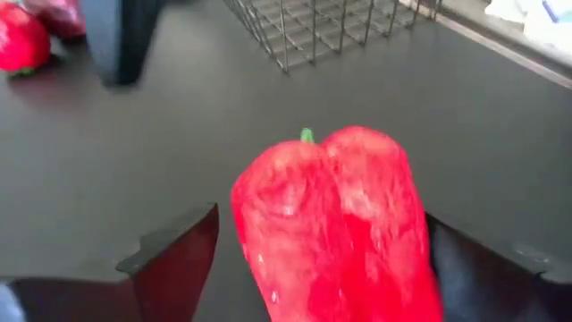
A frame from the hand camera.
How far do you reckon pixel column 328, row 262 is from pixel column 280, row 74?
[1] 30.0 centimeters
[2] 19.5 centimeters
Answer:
[2]
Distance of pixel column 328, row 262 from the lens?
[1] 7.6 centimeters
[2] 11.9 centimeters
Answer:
[1]
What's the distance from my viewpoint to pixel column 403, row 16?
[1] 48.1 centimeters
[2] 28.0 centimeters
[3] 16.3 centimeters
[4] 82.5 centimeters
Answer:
[2]
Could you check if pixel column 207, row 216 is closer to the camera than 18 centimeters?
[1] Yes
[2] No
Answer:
[1]
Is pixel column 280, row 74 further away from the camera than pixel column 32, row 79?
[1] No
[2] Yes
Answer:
[1]
